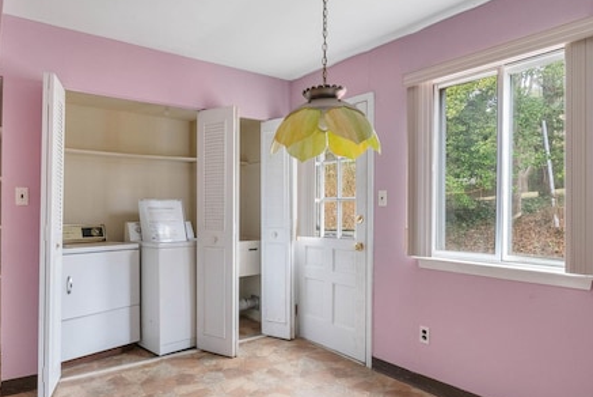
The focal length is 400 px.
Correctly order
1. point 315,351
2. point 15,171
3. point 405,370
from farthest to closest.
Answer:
1. point 315,351
2. point 405,370
3. point 15,171

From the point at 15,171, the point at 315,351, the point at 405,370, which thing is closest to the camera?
the point at 15,171

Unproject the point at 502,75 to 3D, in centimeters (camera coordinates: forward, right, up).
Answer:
(268, 124, 74)

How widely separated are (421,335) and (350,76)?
7.02ft

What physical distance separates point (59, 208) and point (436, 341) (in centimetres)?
277

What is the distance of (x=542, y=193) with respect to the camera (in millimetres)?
2510

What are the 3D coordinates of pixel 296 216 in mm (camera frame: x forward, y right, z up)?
(3902, -23, -189)

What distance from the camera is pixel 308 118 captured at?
169cm

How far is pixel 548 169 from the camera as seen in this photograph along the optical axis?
2.49m

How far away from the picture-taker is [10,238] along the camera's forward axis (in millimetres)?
2463

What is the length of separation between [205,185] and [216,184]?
125 mm

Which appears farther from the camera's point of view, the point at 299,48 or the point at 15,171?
the point at 299,48

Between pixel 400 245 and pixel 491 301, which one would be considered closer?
pixel 491 301

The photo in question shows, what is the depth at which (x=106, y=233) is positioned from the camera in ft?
12.0

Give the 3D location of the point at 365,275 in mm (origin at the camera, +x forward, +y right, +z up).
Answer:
(3279, 542, -633)

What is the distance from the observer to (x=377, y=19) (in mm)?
2931

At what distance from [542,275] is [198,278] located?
2485mm

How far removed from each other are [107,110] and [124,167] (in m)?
0.57

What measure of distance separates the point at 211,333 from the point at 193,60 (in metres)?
2.40

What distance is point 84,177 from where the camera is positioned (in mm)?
3565

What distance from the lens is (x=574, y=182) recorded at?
7.38 ft

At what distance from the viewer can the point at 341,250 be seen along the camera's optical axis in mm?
3518

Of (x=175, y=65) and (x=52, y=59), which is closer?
(x=52, y=59)
